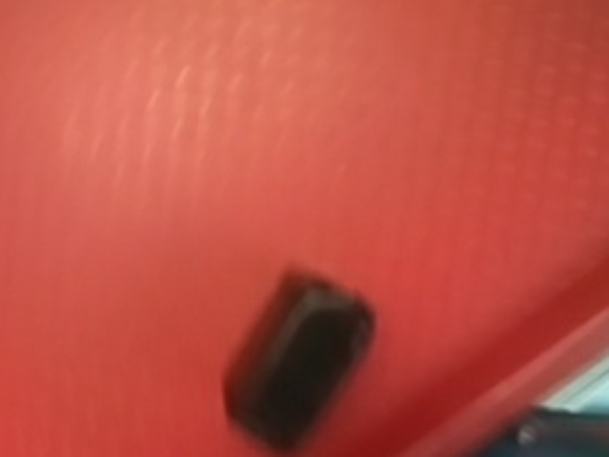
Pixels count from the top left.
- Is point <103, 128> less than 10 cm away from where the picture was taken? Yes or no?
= No.
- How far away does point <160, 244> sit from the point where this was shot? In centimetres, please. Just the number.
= 24.8
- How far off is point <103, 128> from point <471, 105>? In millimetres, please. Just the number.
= 121
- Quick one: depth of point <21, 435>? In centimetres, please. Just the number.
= 24.8
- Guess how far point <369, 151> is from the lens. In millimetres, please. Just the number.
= 250
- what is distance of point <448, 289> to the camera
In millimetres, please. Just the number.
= 252
